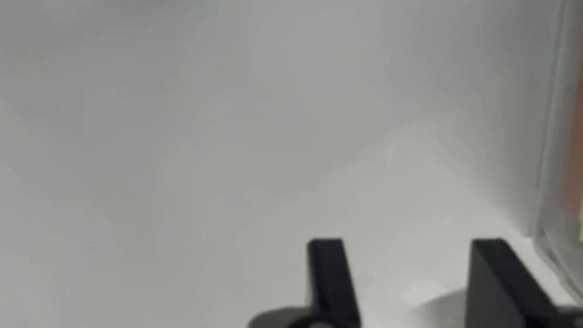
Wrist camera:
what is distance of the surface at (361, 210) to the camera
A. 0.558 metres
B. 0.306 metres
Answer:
B
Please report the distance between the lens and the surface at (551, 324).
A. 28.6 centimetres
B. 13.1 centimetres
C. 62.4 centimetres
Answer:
B
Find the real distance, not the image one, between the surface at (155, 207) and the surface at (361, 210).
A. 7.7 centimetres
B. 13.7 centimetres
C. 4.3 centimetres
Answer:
A
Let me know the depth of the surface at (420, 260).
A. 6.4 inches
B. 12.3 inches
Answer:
B
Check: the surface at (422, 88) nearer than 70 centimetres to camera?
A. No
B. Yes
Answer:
B
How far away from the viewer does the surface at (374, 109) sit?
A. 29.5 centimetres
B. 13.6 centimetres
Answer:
A
